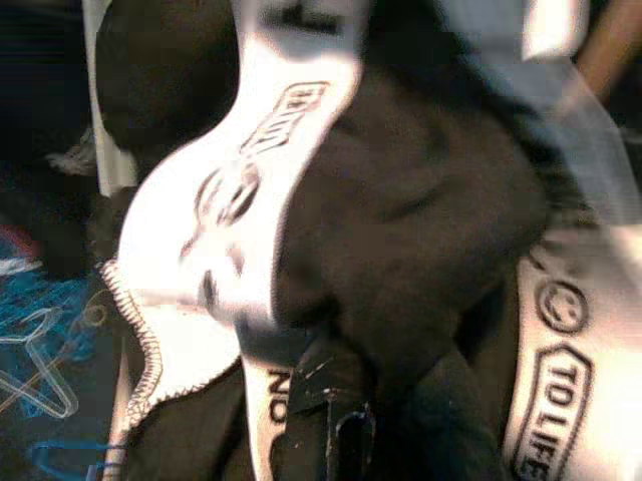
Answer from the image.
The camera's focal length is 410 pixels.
Distance from camera to point (x=419, y=360): does it exceed 6.8 inches? Answer in JSON. Answer: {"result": false}
Distance from camera to point (x=293, y=464): does it exceed 2 inches? Answer in JSON. Answer: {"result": true}
Distance from camera to point (x=423, y=422): does it exceed 2 inches? Answer in JSON. Answer: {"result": true}
Distance from camera to point (x=418, y=430): does it exceed 6.3 inches? Answer in JSON. Answer: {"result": false}
Distance from camera to point (x=345, y=432): does it exceed 5 inches? Answer in JSON. Answer: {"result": false}
Distance from camera to point (x=415, y=302): does it exceed 2 inches? Answer in JSON. Answer: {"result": true}
How far into the scene is point (x=410, y=336), counting from the camera in inches? Answer in JSON. Answer: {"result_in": 2.9}
